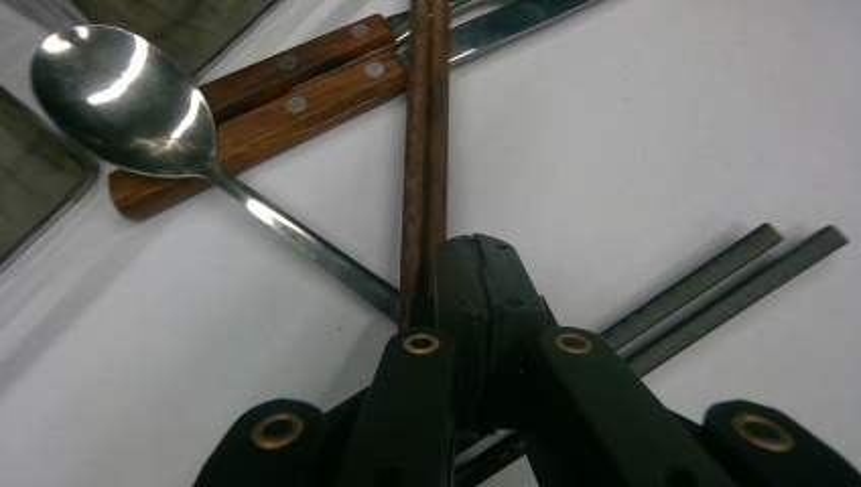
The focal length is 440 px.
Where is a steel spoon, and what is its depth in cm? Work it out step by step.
Location: (122, 92)
Endpoints: (42, 41), (396, 293)
Apparent size = sqrt((396 - 42)^2 + (293 - 41)^2) = 435 px
Real size ≈ 11.5 cm
Depth = focal length * real size / apparent size = 440 * 11.5 / 435 = 11.6 cm
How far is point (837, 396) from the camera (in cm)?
10.7
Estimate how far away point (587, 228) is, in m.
0.128
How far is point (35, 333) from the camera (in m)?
0.124
